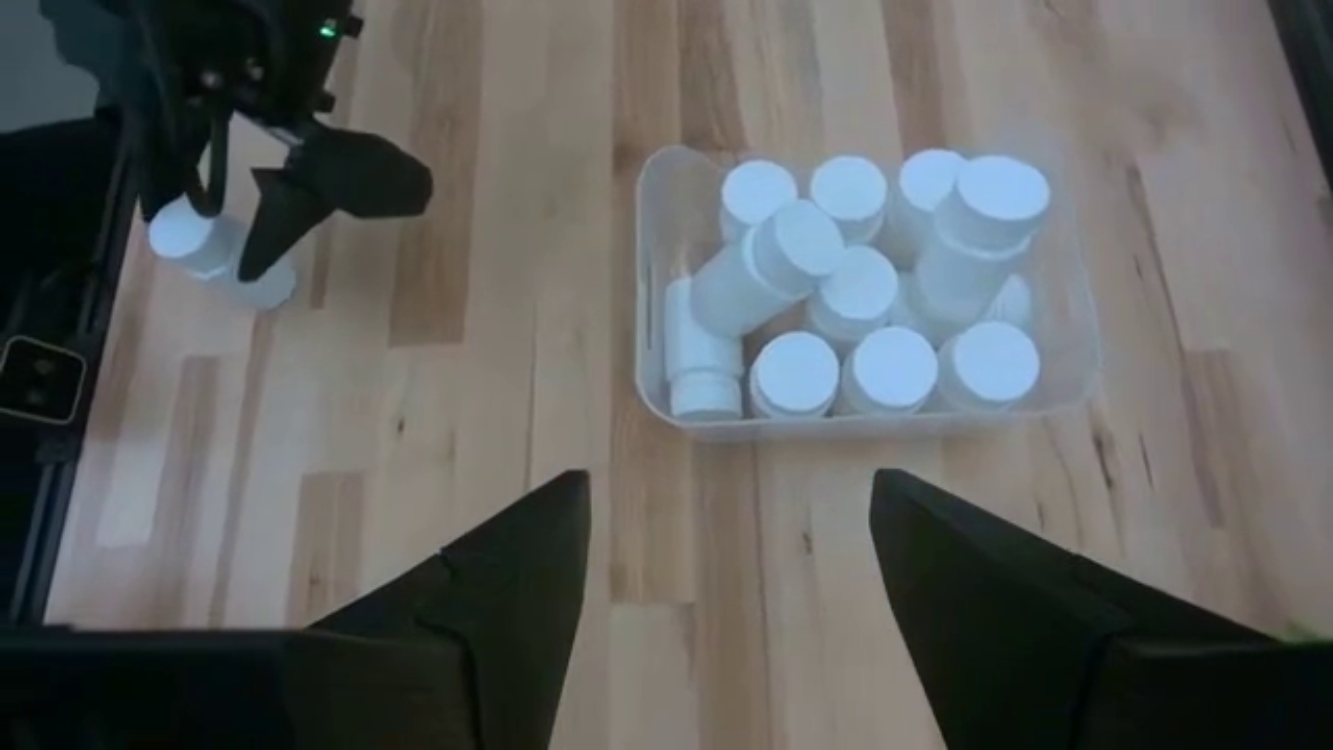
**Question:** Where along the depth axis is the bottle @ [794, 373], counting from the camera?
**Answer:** approximately 0.293 m

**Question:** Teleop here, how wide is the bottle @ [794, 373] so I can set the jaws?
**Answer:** approximately 0.037 m

